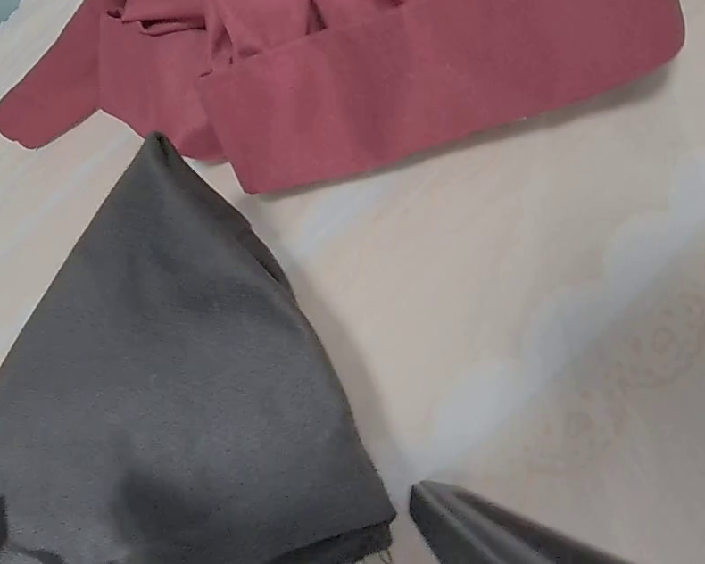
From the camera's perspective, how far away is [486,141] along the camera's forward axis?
0.478 feet

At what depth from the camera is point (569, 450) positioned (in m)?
0.10

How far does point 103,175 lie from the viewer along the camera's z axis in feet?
0.72

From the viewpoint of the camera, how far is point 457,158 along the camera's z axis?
0.15m

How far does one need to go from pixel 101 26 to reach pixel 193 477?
0.23 meters

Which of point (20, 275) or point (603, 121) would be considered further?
point (20, 275)

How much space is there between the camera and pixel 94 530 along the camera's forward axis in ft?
0.35

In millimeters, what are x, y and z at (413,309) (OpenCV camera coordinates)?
(17, 7, 129)

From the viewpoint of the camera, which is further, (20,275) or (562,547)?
(20,275)

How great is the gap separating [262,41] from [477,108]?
75mm

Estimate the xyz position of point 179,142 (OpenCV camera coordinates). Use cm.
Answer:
(-6.7, -5.6, 17.0)

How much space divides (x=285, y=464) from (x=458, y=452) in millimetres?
41

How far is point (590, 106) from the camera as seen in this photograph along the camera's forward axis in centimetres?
13.9

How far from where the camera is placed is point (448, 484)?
102mm

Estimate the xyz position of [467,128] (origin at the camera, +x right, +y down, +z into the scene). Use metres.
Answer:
(0.033, -0.042, 0.128)

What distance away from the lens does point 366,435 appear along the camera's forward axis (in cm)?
11.7

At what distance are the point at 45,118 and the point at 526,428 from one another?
0.31 meters

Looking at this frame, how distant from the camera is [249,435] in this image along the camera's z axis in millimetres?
111

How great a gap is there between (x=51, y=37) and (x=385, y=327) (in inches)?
21.57

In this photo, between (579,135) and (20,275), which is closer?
(579,135)

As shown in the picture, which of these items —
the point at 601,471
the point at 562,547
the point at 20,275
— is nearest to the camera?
the point at 562,547

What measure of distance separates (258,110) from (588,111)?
0.10 meters

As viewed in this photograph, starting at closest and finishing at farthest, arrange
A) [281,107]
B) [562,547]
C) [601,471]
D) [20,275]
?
[562,547] < [601,471] < [281,107] < [20,275]
